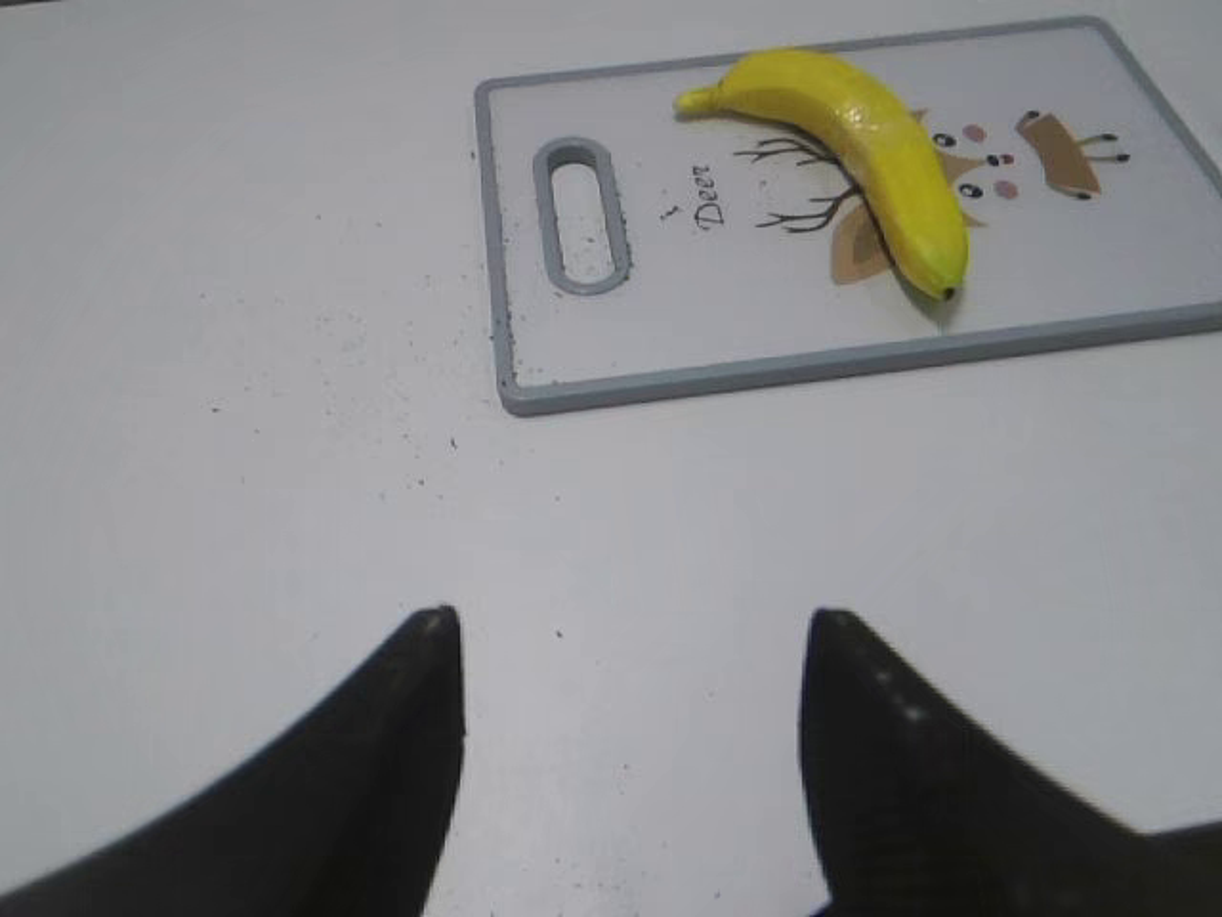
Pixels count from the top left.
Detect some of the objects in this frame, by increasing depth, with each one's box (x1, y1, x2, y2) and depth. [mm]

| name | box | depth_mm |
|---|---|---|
| yellow banana | [676, 48, 968, 298] | 438 |
| gray cutting board | [475, 19, 1222, 415] | 444 |

